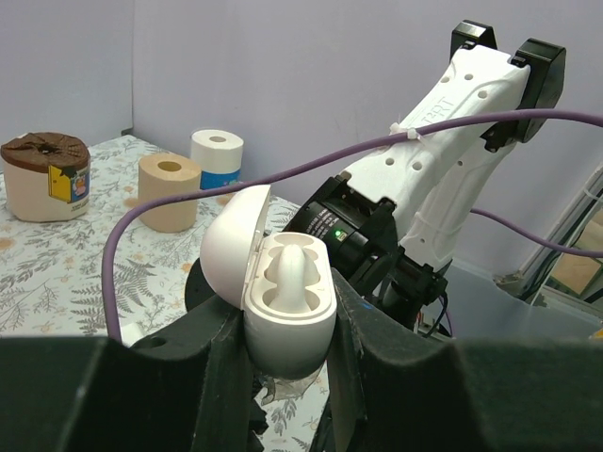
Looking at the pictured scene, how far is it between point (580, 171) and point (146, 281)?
79.0 cm

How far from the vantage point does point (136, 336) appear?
1.551 feet

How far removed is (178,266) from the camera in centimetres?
60.1

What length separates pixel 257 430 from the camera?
0.30 m

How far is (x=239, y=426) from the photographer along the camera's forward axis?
9.5cm

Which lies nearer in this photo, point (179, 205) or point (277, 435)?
point (277, 435)

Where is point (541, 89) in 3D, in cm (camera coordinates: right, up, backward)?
(21.4, 12.1, -31.6)

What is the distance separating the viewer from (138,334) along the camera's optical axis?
47.6 centimetres

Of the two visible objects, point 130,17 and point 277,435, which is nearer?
point 277,435

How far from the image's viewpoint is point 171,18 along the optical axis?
2.732 feet

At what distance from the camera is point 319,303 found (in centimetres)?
9.3

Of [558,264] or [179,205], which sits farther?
[558,264]

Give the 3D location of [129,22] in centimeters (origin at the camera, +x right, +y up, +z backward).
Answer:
(-38.7, 48.7, -85.8)

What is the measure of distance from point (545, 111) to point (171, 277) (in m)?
0.51

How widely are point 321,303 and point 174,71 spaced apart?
0.94 meters

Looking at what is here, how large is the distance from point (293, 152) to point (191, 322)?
80.4 centimetres

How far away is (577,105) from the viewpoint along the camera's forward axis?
0.64m
